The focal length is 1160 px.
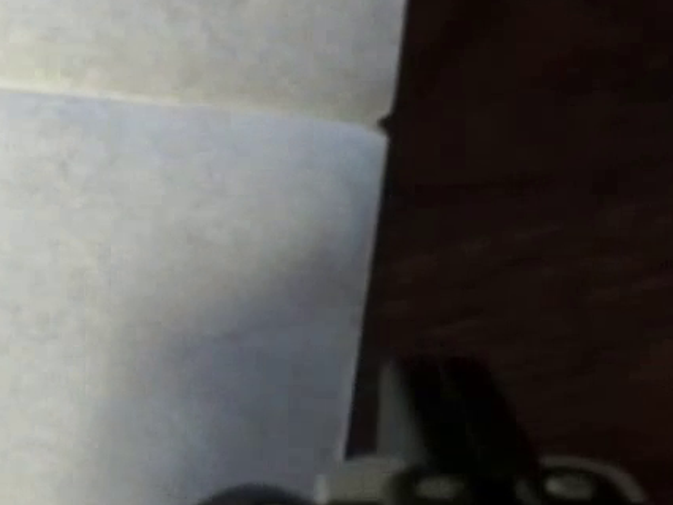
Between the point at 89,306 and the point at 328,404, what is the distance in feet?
0.180

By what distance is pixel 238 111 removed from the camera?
8.57 inches

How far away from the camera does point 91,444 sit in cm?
25.5

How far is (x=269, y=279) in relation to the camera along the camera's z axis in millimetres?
234

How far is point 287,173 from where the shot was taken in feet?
0.732

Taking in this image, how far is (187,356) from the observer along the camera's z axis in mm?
243

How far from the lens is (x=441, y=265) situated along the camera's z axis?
23.1 centimetres

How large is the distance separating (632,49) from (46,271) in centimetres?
12.0

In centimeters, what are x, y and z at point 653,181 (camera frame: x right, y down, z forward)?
(5.7, -1.3, 22.1)

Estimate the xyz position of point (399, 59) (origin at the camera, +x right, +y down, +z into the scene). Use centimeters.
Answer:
(1.1, -3.4, 21.2)

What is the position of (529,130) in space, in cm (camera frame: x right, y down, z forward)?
(3.5, -2.2, 21.7)

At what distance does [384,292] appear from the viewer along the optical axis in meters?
0.234

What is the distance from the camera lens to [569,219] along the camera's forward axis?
0.739ft

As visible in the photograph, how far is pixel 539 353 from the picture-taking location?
0.239 meters

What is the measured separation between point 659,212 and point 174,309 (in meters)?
0.096

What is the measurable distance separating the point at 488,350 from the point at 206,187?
0.218 ft
